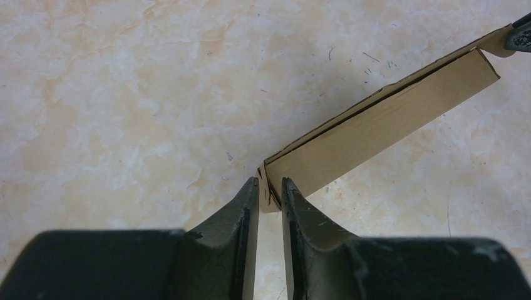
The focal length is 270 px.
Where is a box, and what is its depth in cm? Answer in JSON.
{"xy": [404, 105], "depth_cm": 18.7}
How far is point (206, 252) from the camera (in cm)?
4.1
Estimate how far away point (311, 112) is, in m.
0.328
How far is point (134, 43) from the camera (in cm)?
33.0
